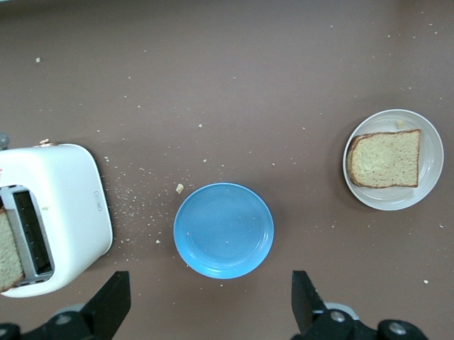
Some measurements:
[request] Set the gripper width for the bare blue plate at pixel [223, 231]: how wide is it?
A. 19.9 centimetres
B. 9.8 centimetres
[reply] A
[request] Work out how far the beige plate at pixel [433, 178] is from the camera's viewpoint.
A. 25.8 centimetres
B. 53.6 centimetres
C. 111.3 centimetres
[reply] B
